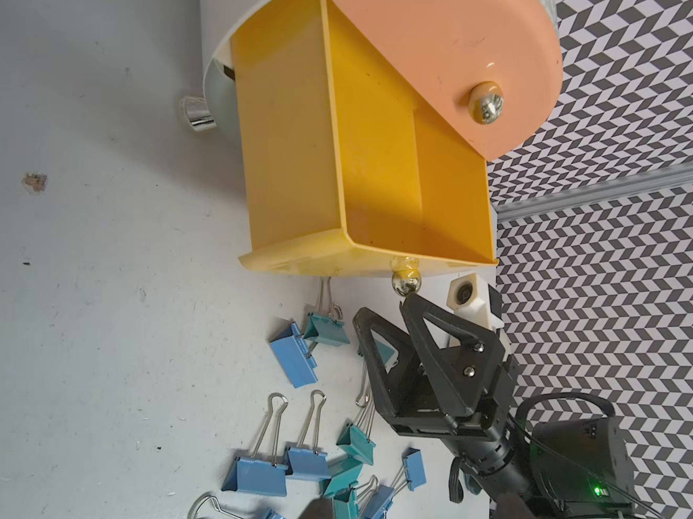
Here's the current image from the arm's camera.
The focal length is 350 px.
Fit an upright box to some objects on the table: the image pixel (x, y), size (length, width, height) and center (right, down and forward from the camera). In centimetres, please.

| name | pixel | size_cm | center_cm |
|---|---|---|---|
| blue binder clip | [251, 475] | [7.3, 4.8, 1.7] | [-7.2, 15.4, 30.5] |
| blue binder clip | [293, 354] | [5.4, 3.0, 2.4] | [-4.9, 9.1, 34.0] |
| blue binder clip | [303, 464] | [7.5, 4.6, 1.8] | [-3.7, 16.6, 34.2] |

